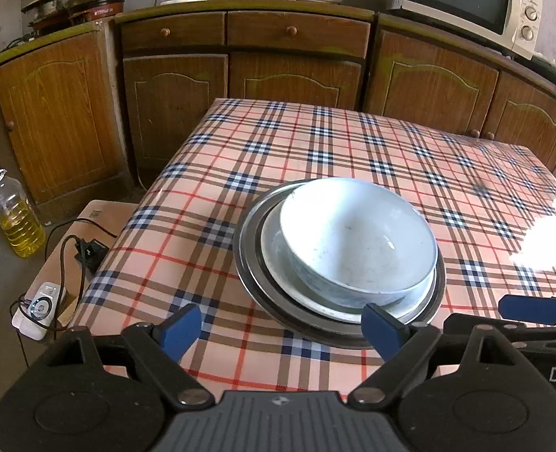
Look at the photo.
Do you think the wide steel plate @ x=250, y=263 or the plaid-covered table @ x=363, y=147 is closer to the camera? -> the wide steel plate
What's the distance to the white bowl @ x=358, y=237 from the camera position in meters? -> 0.279 metres
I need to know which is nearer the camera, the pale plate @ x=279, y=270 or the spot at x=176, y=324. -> the spot at x=176, y=324
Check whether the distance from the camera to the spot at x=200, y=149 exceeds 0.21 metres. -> yes
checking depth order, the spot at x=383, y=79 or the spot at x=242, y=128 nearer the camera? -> the spot at x=242, y=128
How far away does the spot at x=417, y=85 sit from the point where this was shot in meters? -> 0.681 metres
